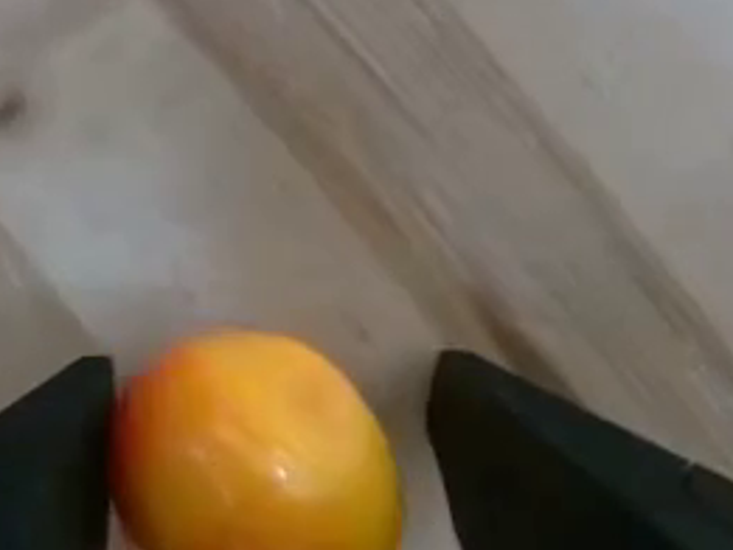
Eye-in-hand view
Q: Give me the range from the camera to point x=428, y=455. In cm, please. Tell me briefly.
A: Roughly 11.3 centimetres.
Q: how far apart point x=226, y=498 and point x=428, y=455
In cm, please. Tell me briefly.
A: Looks like 3.1 centimetres.
Q: Report the depth value at point x=139, y=183. In cm, please. Tell me briefly.
A: 10.8 centimetres or so.
